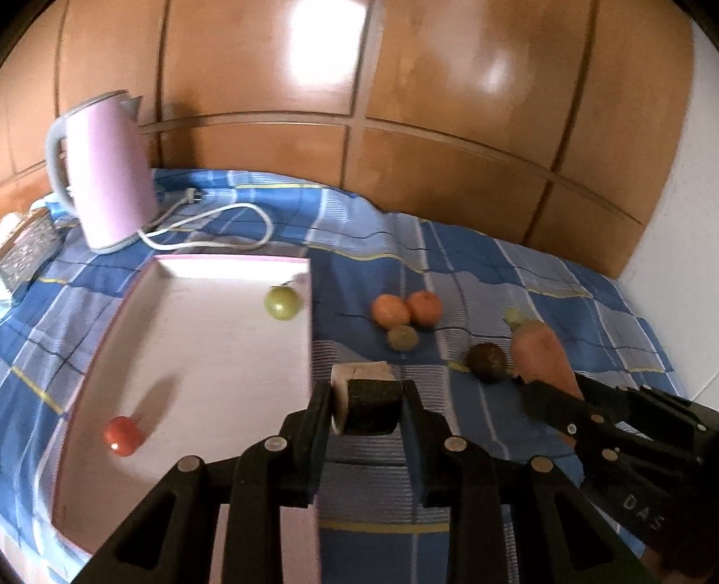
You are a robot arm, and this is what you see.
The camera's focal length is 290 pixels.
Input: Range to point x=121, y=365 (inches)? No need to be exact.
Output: 7in
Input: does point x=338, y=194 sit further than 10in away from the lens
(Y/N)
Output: Y
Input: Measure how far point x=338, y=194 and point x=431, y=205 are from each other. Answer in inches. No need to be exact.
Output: 7in
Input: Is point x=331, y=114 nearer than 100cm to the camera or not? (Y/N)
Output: Y
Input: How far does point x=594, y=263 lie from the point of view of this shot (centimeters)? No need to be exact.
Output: 56cm
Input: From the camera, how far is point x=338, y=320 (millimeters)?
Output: 288mm
